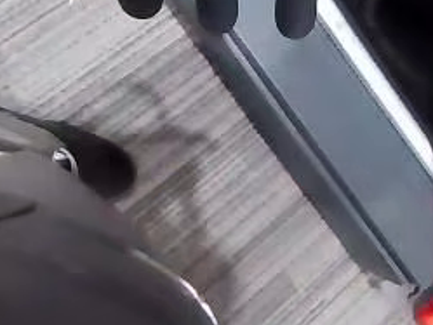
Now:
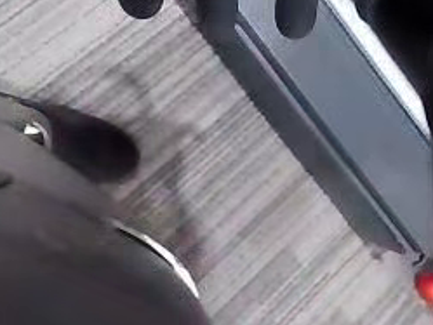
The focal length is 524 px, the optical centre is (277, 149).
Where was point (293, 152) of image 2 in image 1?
[291, 175]
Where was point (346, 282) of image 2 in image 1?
[343, 310]
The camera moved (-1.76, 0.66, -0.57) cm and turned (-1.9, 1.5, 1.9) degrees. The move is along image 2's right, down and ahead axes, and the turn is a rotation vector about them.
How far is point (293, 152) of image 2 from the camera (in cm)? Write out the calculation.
Same point in image 1: (291, 175)
Lens distortion: small
Without the rotation = (291, 175) rotated by (1.9, -1.5, -1.9) degrees = (278, 157)
Shift in x = 278 - 293 = -15 px
Pixels from centre = 278 - 277 = 1 px
Depth = (focal length * move right - pixels from centre * move ahead) / shift = (524 * (-1.76) - 1 * (-0.57)) / (-15) = (-922.24 - (-0.57)) / (-15) = -921.67 / (-15) = 61.4 cm
